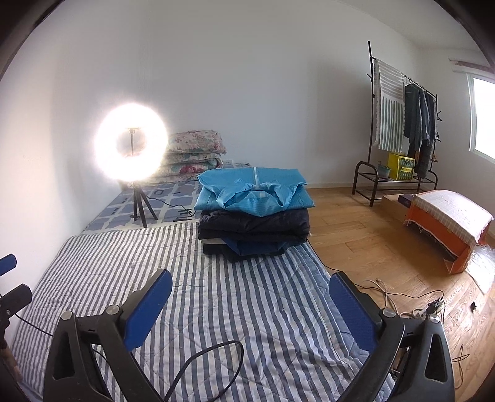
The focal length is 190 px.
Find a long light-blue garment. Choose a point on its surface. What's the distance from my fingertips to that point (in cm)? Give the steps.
Where the fingertips would meet: at (248, 266), depth ≈ 12.9 cm
Long light-blue garment: at (258, 191), depth ≈ 51.3 cm
Ahead = object depth - fingertip depth = 51.3 - 12.9 = 38.4 cm
Right of the fingertips ≈ 3.2 cm
Down from the fingertips ≈ -9.6 cm
Straight-line distance = sqrt(ahead^2 + right^2 + down^2) = sqrt(38.4^2 + 3.2^2 + (-9.6)^2) = 39.7 cm
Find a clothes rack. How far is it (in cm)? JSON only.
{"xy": [377, 182], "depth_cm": 150.9}
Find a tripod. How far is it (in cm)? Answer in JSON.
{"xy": [138, 196], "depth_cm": 70.5}
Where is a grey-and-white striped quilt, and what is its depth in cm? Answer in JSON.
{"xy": [274, 305], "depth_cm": 38.2}
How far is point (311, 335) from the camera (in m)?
0.300
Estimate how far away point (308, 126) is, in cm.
171.4
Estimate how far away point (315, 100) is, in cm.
159.3
